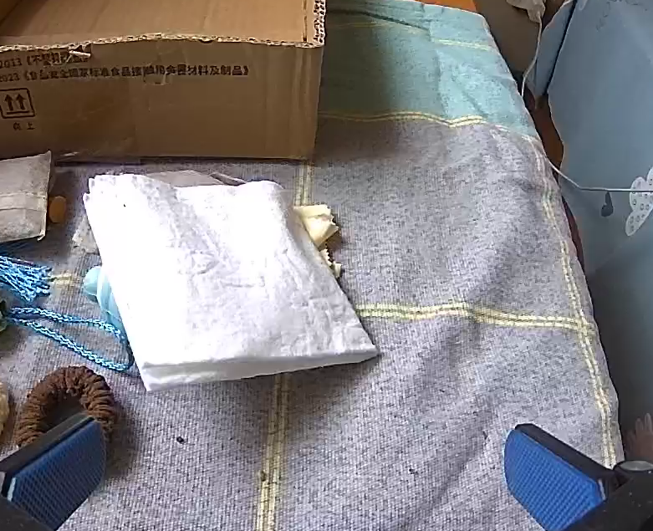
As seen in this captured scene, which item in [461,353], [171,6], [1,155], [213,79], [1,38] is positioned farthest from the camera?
[171,6]

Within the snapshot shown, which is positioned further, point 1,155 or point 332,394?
point 1,155

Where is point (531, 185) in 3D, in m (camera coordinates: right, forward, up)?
(0.124, 0.363, 0.049)

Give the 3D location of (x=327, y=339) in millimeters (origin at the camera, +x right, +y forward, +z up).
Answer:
(0, 258, -30)

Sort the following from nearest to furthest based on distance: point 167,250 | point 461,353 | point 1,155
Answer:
point 167,250 → point 461,353 → point 1,155

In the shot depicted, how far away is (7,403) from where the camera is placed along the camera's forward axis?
232 mm

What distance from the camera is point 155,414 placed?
24.8 cm

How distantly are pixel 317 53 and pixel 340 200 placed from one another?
3.28 inches

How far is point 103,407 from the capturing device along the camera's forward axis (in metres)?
0.23

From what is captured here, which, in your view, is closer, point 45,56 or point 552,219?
point 45,56

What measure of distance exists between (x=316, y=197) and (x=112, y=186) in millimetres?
123

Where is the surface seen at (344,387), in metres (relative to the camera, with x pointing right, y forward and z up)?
(0.008, 0.265, -0.052)

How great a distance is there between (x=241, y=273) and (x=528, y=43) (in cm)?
135.5

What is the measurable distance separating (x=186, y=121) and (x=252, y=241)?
9.5 centimetres

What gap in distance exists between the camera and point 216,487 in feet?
0.75

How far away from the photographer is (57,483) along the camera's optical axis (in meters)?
0.10

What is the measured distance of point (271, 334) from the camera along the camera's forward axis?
0.24 metres

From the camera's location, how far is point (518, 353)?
28.5 cm

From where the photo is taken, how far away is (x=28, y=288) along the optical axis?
275mm

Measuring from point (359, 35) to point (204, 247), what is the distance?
0.28 m

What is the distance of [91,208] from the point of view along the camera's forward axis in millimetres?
247

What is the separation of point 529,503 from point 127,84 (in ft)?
0.91

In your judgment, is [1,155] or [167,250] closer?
[167,250]
